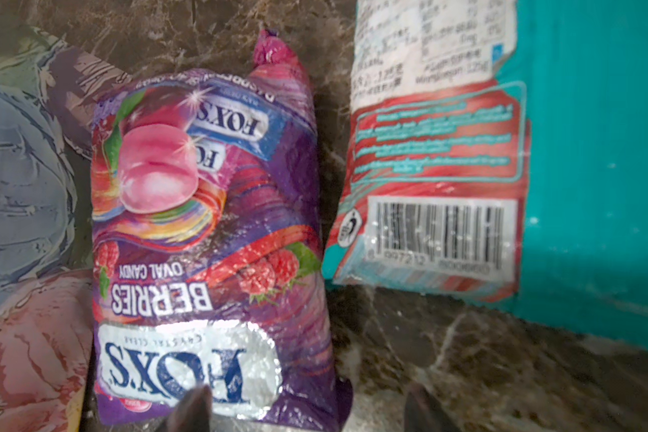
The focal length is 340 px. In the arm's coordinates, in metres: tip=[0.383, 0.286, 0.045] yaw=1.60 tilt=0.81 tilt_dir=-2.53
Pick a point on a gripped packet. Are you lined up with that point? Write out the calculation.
Gripped packet: pixel (211, 312)
Where the gripper would land if it went straight down: (327, 388)
Offset right in the picture ≈ -0.038 m
Offset up in the picture ≈ 0.022 m
Picture right, in the arm's axes = (cos(yaw), sin(yaw)) = (cos(1.60), sin(1.60)) = (-0.029, 1.000)
Picture up, in the arm's axes = (-sin(yaw), cos(yaw)) = (-1.000, -0.029)
Move = offset right * picture right + offset up * picture up = -0.038 * (-0.029, 1.000) + 0.022 * (-1.000, -0.029) = (-0.021, -0.039) m
Target = tip + move = (0.383, 0.286) + (-0.021, -0.039) = (0.362, 0.247) m
Length of the move = sqrt((-0.021)^2 + (-0.039)^2) = 0.044 m
Lined up (within 0.02 m)? 0.044 >= 0.02, so no
